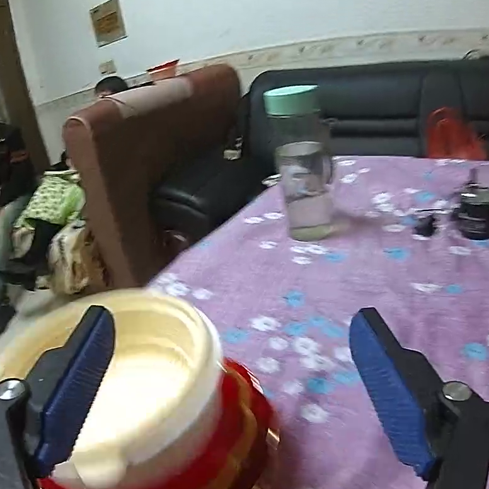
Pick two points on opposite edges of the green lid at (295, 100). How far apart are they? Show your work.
Real size ≈ 6.9 cm
Edges: (265, 104), (318, 97)
Size in pixels = √((318 − 265)² + (104 − 97)²) = 53 px
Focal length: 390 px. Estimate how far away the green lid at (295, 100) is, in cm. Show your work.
Distance = focal length × real size ÷ size in pixels = 390 × 6.9 ÷ 53 = 50.8 cm
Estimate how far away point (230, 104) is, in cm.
192.9
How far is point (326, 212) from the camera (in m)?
0.533
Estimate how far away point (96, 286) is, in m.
1.733
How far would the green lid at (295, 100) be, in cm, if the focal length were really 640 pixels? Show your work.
Distance = focal length × real size ÷ size in pixels = 640 × 6.9 ÷ 53 = 83.3 cm
